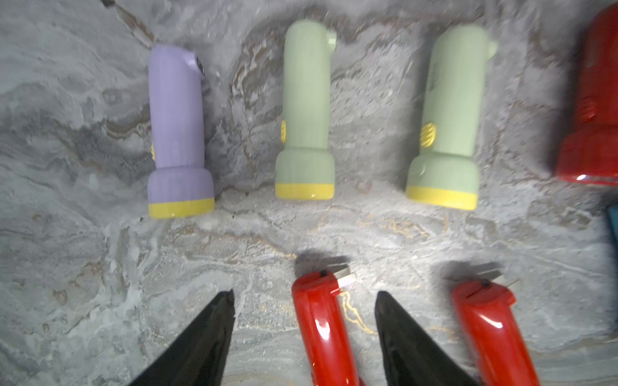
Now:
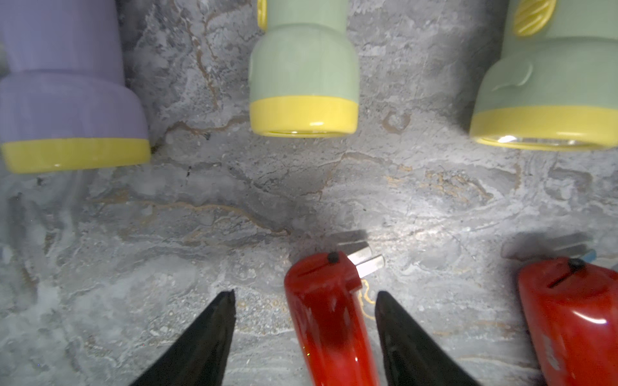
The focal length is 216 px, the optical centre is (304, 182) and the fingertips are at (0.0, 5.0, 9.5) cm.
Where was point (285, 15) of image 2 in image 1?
[295, 141]
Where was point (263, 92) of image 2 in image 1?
[283, 180]
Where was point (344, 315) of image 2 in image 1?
[331, 317]
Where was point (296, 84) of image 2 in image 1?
[300, 177]
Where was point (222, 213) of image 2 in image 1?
[252, 242]
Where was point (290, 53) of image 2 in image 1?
[297, 162]
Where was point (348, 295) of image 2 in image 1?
[335, 303]
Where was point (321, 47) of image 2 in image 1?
[313, 158]
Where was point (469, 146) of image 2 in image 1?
[410, 202]
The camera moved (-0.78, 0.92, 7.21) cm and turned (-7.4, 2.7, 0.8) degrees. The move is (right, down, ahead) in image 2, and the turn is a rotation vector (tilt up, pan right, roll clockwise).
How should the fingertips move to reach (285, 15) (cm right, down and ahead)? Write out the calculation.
In image 1: (295, 141)
Lens distortion: small
Corrected for the turn = (295, 141) rotated by (7.4, -2.7, -0.8) degrees = (283, 111)
Shift in y = 111 − 15 = 96 px
Pixels from centre = 111 − 182 = -71 px
Depth = (focal length × move down − pixels from centre × move ahead) / shift = (216 × 0.92 − (-71) × 7.21) / 96 = (198.72 − (-511.91)) / 96 = 710.63 / 96 = 7.4 cm
Right of the camera ≈ -0.6 cm
Down from the camera ≈ -5.4 cm
Offset = (right, down, depth) − fingertips = (-0.6, -5.4, 7.4) − (0.0, 5.0, 9.5) = (-0.6, -10.4, -2.1) cm
Between the fingers? no
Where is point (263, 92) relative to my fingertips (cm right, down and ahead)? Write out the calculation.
In image 1: (283, 180)
Lens distortion: small, but non-square pixels can throw off triangulation
Depth by eye ≈ 8.1 cm
Right of the camera ≈ -1.5 cm
Down from the camera ≈ -3.2 cm
Offset = (right, down, depth) − fingertips = (-1.5, -3.2, 8.1) − (0.0, 5.0, 9.5) = (-1.5, -8.2, -1.4) cm
Between the fingers? no
